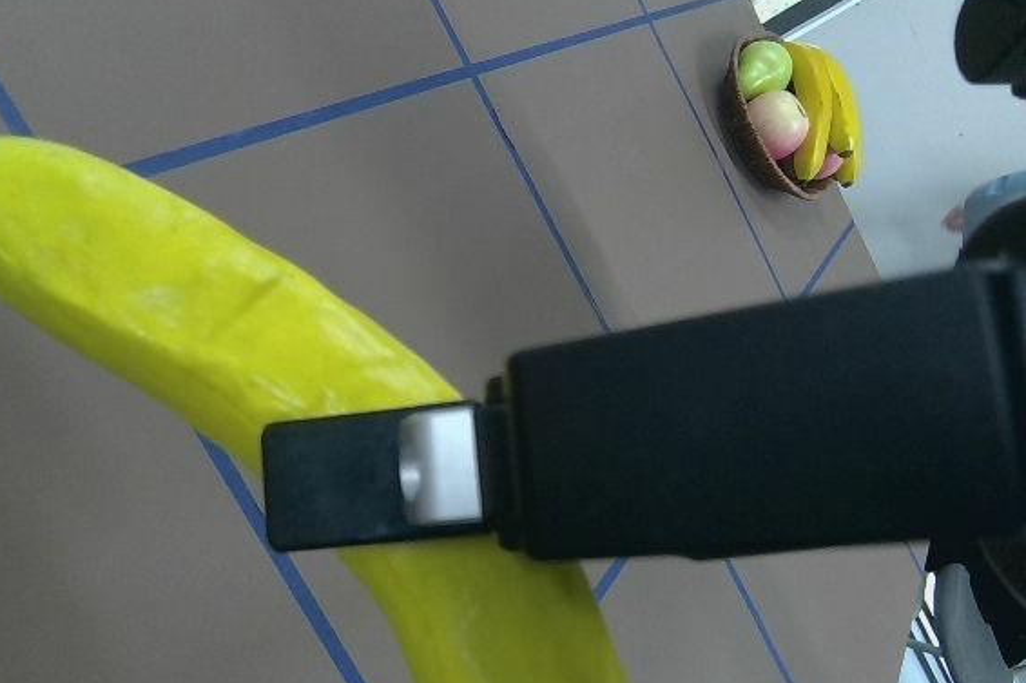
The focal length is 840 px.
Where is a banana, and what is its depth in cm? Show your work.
Location: (811, 75)
Opposite edges: (807, 46), (816, 173)
Apparent size = √((816 - 807)² + (173 - 46)²) = 127 px
Physical size ≈ 16.7 cm
Distance from the camera = focal length · physical size / apparent size = 840 · 16.7 / 127 = 110.5 cm
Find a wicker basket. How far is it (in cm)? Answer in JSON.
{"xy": [733, 111], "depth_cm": 107.0}
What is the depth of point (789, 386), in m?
0.094
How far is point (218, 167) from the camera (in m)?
0.495
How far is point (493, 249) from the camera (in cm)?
66.1
